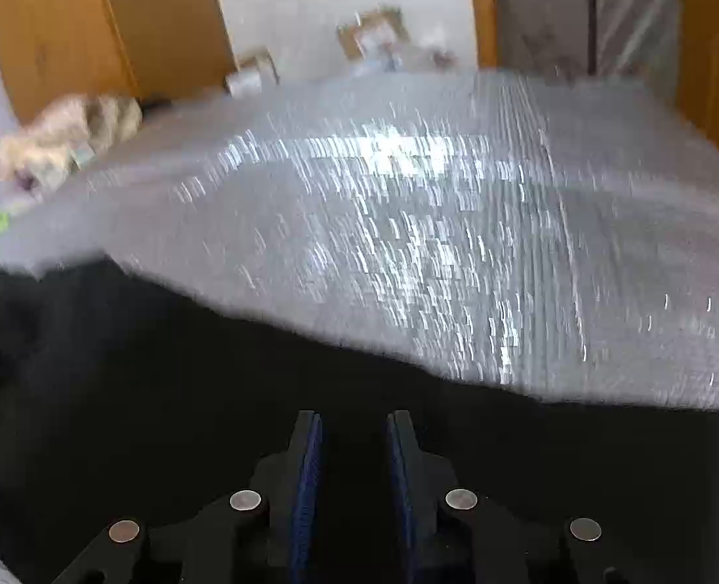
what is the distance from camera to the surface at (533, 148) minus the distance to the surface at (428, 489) 21.5 cm
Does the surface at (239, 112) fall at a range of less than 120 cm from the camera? yes
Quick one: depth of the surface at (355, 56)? 117.9 cm
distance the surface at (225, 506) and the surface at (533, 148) 32.3 cm
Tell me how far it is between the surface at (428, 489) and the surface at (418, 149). 28.5 cm
